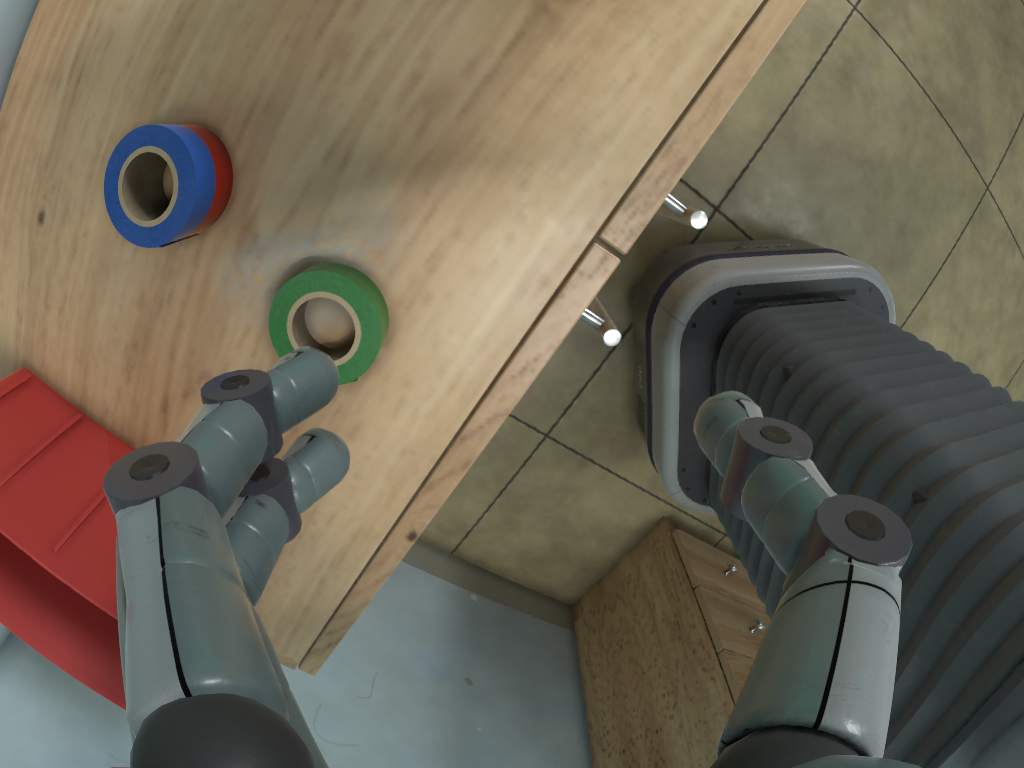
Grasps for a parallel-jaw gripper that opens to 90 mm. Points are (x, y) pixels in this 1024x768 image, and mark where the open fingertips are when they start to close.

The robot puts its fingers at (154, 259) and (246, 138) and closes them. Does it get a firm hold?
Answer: Yes

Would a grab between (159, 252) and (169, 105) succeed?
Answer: Yes

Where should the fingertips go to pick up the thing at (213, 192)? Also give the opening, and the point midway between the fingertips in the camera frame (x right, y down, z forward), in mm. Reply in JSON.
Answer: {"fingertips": [[176, 105], [185, 257]], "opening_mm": 85, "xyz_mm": [-178, -108, 221]}

